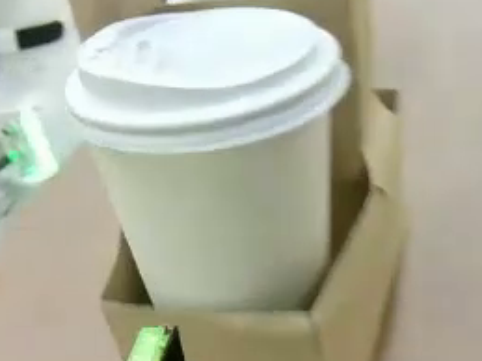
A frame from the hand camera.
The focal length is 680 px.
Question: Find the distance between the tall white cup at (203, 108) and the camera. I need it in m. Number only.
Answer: 0.18

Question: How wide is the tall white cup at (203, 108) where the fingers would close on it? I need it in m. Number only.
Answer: 0.07

